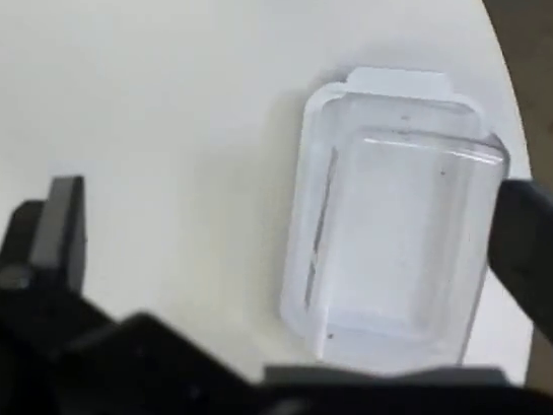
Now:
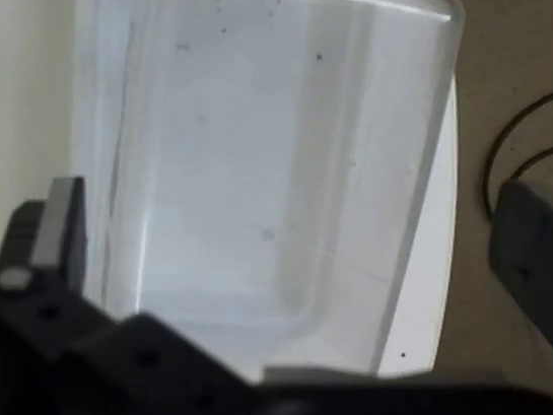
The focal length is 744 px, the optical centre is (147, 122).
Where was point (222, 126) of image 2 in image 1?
[382, 212]
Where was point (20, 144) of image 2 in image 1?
[260, 214]
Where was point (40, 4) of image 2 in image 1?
[279, 135]
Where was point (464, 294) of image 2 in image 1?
out of view
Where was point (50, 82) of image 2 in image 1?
[280, 179]
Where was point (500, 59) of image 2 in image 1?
out of view
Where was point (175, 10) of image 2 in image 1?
[357, 144]
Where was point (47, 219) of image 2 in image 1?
on the gripper
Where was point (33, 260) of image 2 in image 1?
on the gripper
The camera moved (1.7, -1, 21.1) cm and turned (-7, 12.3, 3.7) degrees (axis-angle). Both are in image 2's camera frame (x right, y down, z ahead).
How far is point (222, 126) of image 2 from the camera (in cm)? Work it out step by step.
Same point in image 1: (382, 212)
Lens distortion: small
Corrected for the turn = (382, 212) rotated by (7, -12.3, -3.7) degrees = (216, 109)
Parallax in y = 109 − 126 = -17 px
Pixels from centre = 109 − 122 = -13 px
Depth = (focal length × move down − pixels from centre × move ahead) / parallax = (744 × (-1) − (-13) × 21.1) / (-17) = (-744 − (-274.3)) / (-17) = -469.7 / (-17) = 27.6 cm
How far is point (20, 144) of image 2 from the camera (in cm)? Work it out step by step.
Same point in image 1: (260, 214)
Lens distortion: small
Corrected for the turn = (260, 214) rotated by (7, -12.3, -3.7) degrees = (102, 120)
Parallax in x = 102 − 20 = 82 px
Pixels from centre = 102 − 147 = -45 px
Depth = (focal length × move right − pixels from centre × move ahead) / parallax = (744 × 1.7 − (-45) × 21.1) / 82 = (1264.8 − (-949.5)) / 82 = 2214.3 / 82 = 27.0 cm
